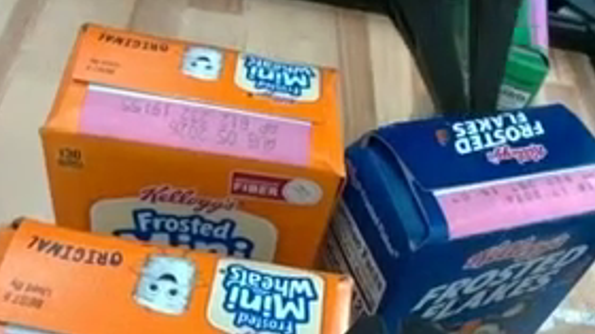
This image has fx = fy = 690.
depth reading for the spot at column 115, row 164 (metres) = 0.17
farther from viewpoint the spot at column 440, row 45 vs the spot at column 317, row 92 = spot at column 440, row 45
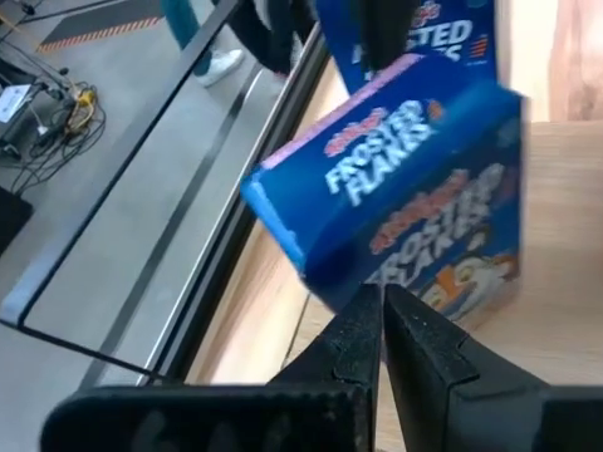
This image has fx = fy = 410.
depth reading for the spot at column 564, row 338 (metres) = 0.17
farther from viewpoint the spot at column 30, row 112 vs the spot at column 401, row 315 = spot at column 30, row 112
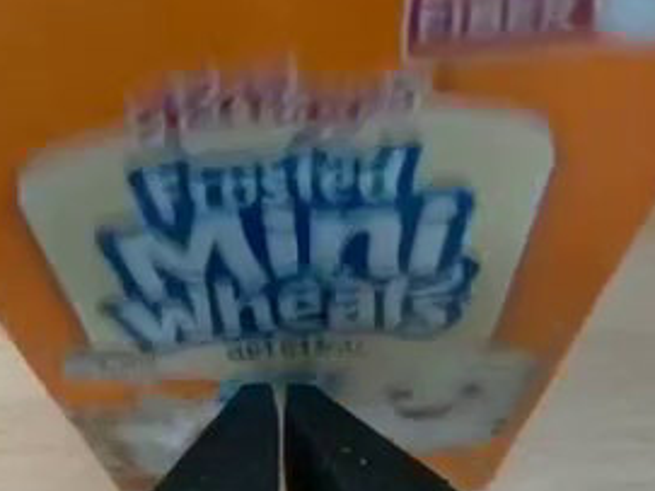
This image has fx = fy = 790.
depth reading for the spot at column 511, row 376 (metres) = 0.10
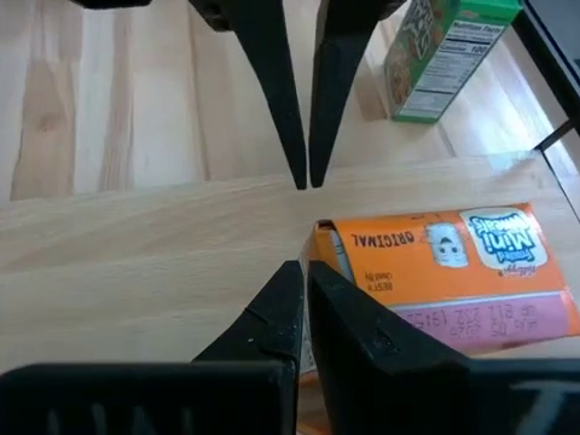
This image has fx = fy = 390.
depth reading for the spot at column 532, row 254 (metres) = 0.12
